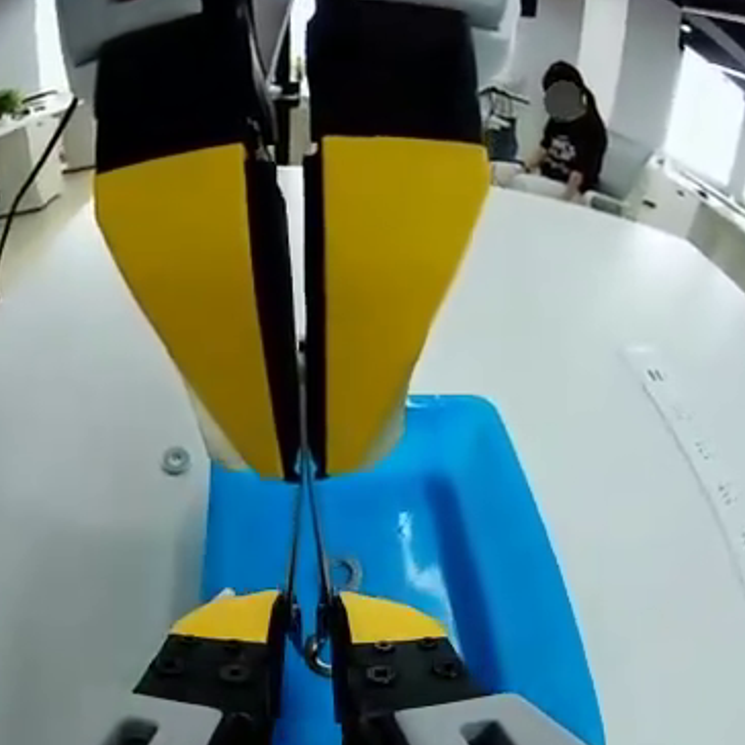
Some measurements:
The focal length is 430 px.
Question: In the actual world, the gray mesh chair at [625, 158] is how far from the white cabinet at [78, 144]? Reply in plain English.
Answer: The straight-line distance between the gray mesh chair at [625, 158] and the white cabinet at [78, 144] is 422.5 cm.

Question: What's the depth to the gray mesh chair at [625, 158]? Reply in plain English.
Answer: The range from the camera to the gray mesh chair at [625, 158] is 153.4 cm.

